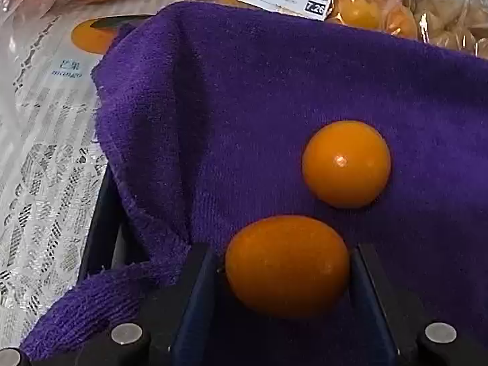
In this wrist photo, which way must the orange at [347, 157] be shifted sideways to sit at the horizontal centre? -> left
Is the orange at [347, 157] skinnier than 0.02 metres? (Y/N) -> N
